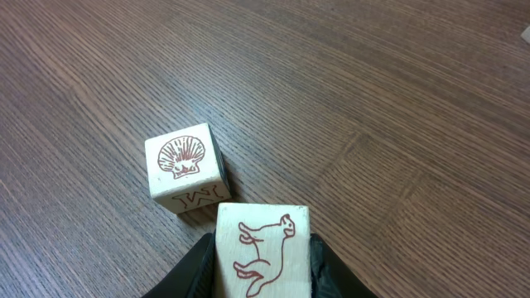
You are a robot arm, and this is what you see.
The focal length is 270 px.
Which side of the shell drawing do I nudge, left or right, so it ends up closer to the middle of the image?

Left

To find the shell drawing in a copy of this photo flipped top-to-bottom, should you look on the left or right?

Left

